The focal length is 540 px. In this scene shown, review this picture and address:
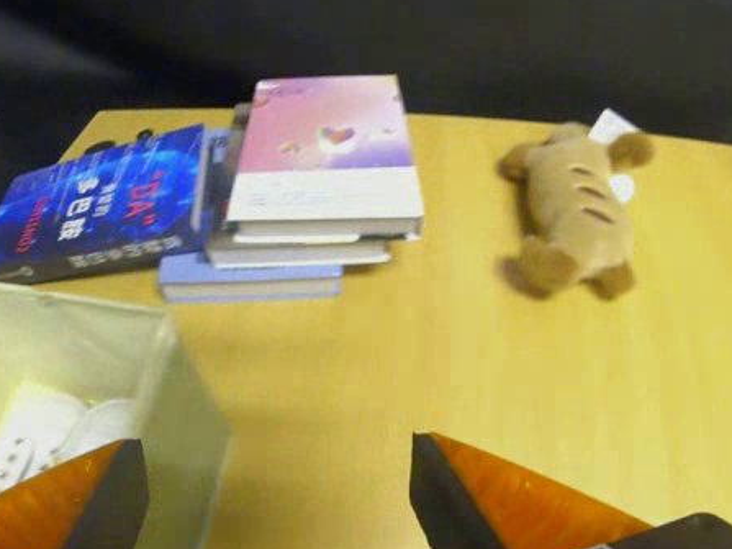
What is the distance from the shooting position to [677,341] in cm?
44.2

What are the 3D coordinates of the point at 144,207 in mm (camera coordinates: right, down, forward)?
(-209, -72, 478)

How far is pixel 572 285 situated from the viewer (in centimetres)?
49.2

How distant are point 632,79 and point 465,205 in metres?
0.372

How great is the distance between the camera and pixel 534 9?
23.25 inches

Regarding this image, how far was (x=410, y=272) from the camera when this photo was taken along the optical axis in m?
0.510

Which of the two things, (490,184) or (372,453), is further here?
(490,184)

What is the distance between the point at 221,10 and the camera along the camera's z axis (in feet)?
2.019

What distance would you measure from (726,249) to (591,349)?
0.247 meters

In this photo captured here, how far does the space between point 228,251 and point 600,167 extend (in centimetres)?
38.9

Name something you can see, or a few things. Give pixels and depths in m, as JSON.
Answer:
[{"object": "worktop", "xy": [400, 397], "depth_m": 0.423}]

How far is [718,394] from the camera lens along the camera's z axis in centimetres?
40.0

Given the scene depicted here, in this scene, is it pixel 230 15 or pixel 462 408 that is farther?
pixel 230 15

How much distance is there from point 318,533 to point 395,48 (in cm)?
64.1

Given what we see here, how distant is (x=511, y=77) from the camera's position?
0.680 meters

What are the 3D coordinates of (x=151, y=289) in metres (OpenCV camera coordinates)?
(-0.208, 0.019, 0.496)

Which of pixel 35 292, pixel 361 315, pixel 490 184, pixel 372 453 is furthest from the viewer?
pixel 490 184

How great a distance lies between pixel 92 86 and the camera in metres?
0.732
